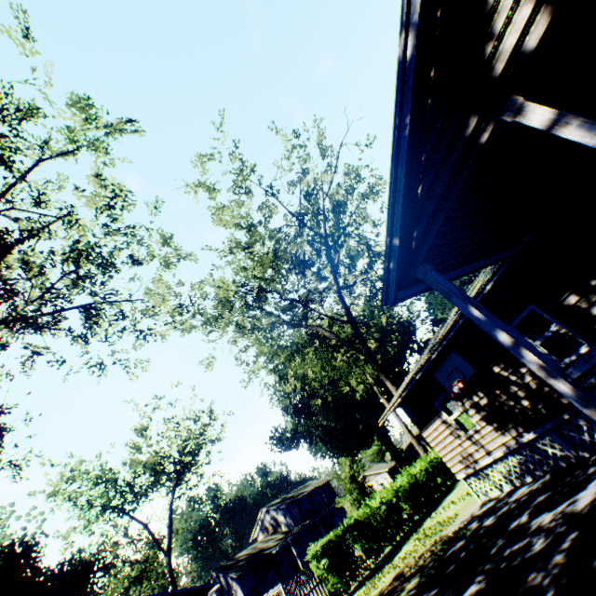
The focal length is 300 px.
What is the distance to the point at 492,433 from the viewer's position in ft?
34.7

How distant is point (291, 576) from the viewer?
37500 mm

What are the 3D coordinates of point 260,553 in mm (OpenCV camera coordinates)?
(-4805, 32570, 37969)

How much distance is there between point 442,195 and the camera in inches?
177

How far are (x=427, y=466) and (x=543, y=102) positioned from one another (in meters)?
24.0

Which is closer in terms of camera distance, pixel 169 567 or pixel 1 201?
pixel 1 201

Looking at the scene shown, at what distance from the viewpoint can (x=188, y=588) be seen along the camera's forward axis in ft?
85.6

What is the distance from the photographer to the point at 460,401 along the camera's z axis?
11.4 metres

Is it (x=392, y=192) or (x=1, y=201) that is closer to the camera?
(x=392, y=192)

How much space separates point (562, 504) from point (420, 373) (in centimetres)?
490

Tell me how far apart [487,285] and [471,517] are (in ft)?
29.0

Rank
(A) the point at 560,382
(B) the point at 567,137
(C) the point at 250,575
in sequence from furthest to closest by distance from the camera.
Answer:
(C) the point at 250,575, (A) the point at 560,382, (B) the point at 567,137

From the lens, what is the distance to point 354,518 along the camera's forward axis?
15953mm

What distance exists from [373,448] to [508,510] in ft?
202

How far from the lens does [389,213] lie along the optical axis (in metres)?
4.67

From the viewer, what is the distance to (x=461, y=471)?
1227cm

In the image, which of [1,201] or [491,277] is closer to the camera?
[491,277]

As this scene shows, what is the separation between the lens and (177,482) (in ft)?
144

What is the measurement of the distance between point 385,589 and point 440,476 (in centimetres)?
1411

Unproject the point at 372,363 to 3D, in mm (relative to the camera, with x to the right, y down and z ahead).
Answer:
(4879, 4327, 19641)

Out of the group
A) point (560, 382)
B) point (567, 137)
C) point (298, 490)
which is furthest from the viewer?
point (298, 490)

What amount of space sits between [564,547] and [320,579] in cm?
1257

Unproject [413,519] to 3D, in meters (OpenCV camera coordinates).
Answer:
(6.82, 13.12, 17.67)
